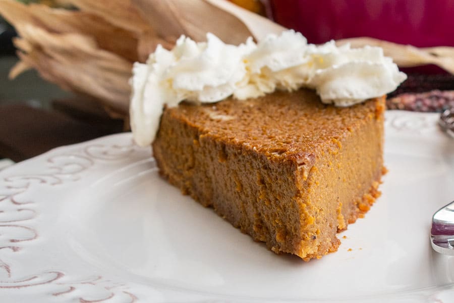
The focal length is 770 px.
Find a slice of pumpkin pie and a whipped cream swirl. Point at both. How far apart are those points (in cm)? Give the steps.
Slice of pumpkin pie: pixel (268, 134), depth ~ 23.2 cm
Whipped cream swirl: pixel (255, 74), depth ~ 27.0 cm
Gap in the image plane ~ 2.2 cm
Depth gap = 27.0 - 23.2 = 3.8 cm
Total distance = sqrt(gap in the image plane**2 + depth gap**2) = sqrt(2.2**2 + 3.8**2) = 4.4 cm
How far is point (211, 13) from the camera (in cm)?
30.0
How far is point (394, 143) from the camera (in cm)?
28.6
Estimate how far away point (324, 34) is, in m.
0.304
